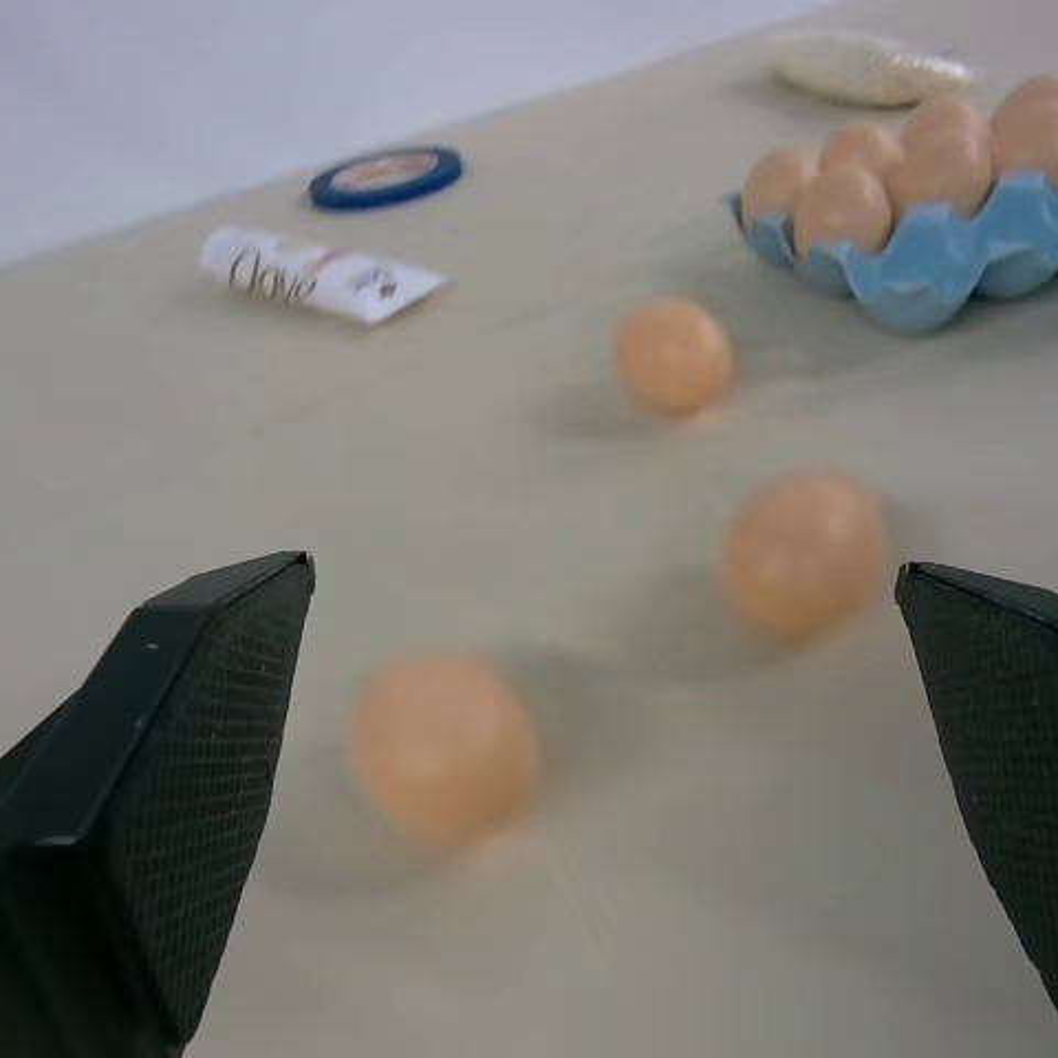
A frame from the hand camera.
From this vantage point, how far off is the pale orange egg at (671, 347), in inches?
11.8 in
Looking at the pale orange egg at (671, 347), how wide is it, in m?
0.044 m
